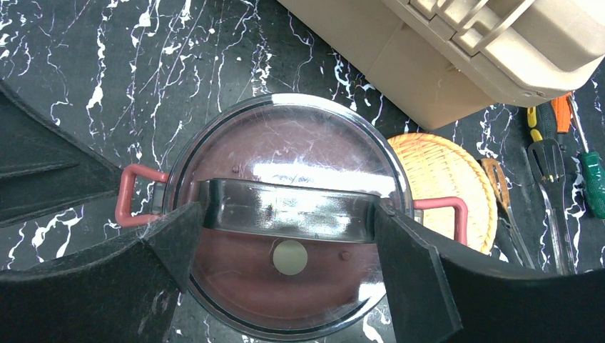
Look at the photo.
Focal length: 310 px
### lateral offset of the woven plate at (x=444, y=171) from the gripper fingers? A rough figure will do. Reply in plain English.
My estimate is 18 cm to the right.

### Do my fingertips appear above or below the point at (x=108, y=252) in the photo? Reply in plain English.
The fingertips appear above the point at (x=108, y=252) in the photo.

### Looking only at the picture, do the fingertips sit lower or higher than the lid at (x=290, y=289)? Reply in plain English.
In the picture, the fingertips appear higher than the lid at (x=290, y=289).

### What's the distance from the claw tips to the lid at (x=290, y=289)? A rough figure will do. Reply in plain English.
Distance is 6 cm.

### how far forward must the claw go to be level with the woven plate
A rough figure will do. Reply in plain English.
About 16 cm, forward only.

